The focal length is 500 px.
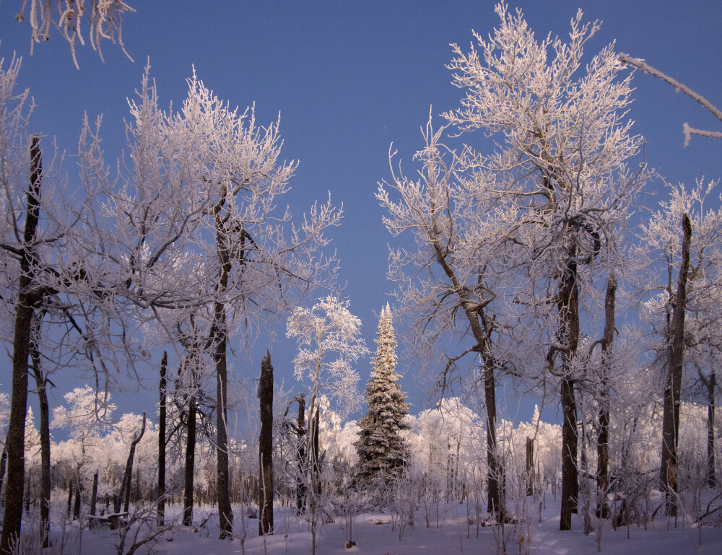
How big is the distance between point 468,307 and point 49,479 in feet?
33.2

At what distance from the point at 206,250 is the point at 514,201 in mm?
6474

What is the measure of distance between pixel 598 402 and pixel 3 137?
10874mm

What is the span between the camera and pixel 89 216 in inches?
264

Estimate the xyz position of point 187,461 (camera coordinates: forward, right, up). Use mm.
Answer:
(14305, -4949, -5248)

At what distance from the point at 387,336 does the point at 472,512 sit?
42.7 feet

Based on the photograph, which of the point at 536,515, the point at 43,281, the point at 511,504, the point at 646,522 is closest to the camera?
the point at 43,281

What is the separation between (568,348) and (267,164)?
8071mm

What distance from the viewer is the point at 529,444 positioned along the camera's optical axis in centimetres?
1739

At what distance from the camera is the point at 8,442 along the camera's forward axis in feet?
22.1

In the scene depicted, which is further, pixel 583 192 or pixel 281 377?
pixel 281 377

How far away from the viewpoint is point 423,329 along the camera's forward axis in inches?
486

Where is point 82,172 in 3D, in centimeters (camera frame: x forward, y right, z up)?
(673, -373, 141)

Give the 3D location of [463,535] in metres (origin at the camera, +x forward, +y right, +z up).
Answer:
(9.39, 1.91, -4.84)

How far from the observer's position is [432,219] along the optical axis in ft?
40.5

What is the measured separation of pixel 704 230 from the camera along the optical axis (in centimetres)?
1596

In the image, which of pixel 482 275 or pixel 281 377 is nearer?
pixel 482 275

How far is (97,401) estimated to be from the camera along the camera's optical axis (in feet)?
25.5

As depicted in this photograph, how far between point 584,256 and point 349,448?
46.0 m

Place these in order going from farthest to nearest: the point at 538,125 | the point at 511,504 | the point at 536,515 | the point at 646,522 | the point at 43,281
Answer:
the point at 511,504, the point at 536,515, the point at 538,125, the point at 646,522, the point at 43,281

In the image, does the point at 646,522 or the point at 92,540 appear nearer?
the point at 646,522

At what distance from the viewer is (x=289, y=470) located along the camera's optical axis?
18938mm

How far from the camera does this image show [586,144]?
10805 mm
